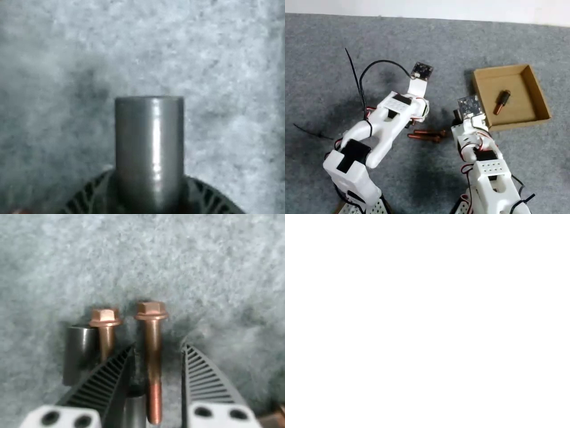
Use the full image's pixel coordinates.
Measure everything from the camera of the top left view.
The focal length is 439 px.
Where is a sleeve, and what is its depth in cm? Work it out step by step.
Location: (148, 156)
Opposite edges: (116, 166), (184, 166)
Size in pixels = 184 - 116 = 68 px
Physical size: about 1.8 cm
Depth = focal length * physical size / size in pixels = 439 * 1.8 / 68 = 11.6 cm
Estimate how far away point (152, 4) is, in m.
0.181
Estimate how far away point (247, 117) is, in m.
0.168
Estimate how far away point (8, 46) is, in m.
0.164
